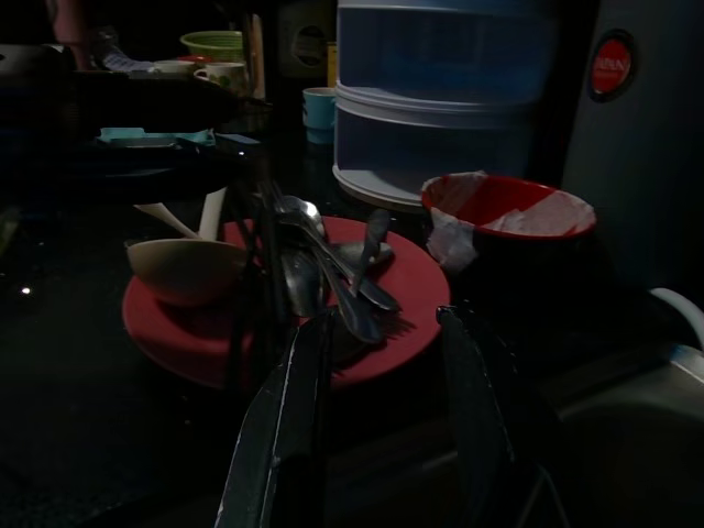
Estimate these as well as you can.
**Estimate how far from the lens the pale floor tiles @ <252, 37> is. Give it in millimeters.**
No pale floor tiles in this image

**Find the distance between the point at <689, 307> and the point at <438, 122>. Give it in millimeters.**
261 millimeters

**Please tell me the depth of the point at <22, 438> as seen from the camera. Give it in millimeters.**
212 millimeters

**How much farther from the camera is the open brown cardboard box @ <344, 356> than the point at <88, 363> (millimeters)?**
Not in view

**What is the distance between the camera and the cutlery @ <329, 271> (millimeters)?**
330 millimeters

